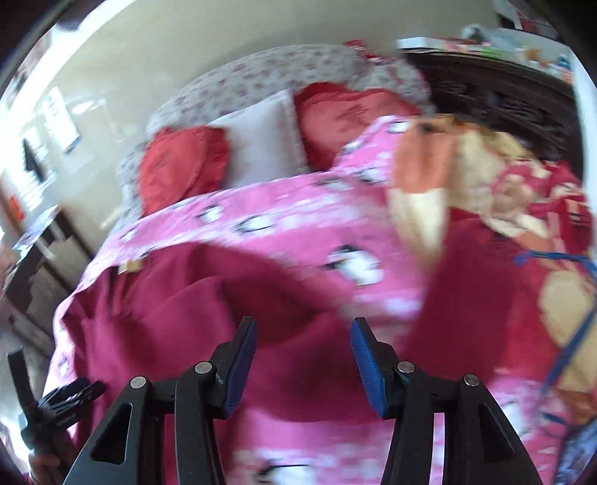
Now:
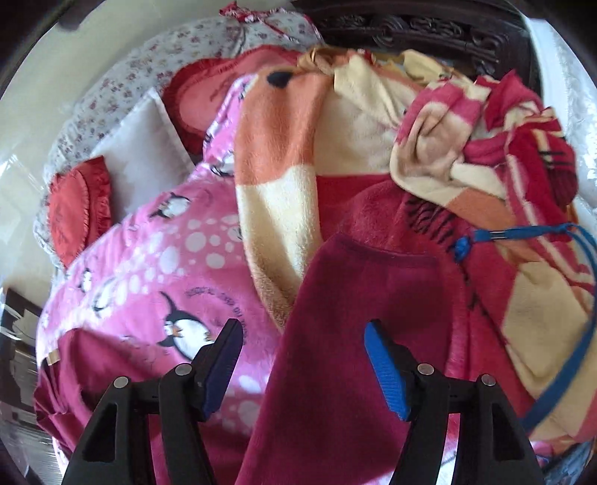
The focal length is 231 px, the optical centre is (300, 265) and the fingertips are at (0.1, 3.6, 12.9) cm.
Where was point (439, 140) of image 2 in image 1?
[512, 199]
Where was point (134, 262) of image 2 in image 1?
[301, 207]
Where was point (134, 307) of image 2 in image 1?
[306, 234]
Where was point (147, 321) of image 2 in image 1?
[319, 246]
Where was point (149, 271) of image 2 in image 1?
[326, 214]
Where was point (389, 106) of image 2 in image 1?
[488, 170]
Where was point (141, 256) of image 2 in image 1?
[312, 205]
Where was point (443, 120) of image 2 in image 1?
[517, 186]
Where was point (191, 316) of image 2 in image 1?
[368, 249]
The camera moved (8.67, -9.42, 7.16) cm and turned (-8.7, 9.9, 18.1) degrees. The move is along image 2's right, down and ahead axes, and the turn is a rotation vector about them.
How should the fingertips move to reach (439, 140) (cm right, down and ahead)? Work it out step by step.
In image 1: (512, 199)
Lens distortion: too large to triangulate
Estimated depth ≈ 15.9 cm
Right of the camera ≈ 12.7 cm
Down from the camera ≈ -11.3 cm
From the fingertips = (right, down, depth) − fingertips = (12.7, -11.3, 15.9) − (0.1, 3.6, 12.9) = (12.6, -14.9, 3.0) cm
Is that point where the fingertips would close? no
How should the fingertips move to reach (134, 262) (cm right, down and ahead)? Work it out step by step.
In image 1: (301, 207)
Lens distortion: too large to triangulate
Estimated depth ≈ 17.8 cm
Right of the camera ≈ -15.7 cm
Down from the camera ≈ -0.3 cm
From the fingertips = (right, down, depth) − fingertips = (-15.7, -0.3, 17.8) − (0.1, 3.6, 12.9) = (-15.8, -3.9, 4.9) cm
Is that point where the fingertips would close? no
